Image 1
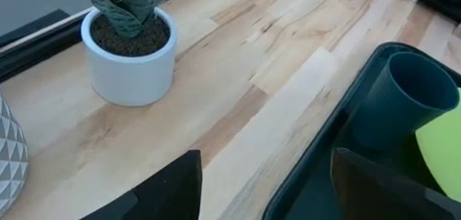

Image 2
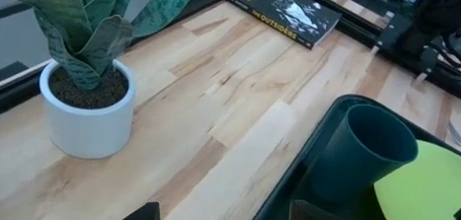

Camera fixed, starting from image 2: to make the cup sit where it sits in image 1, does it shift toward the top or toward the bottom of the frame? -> toward the top
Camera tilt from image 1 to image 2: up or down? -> up
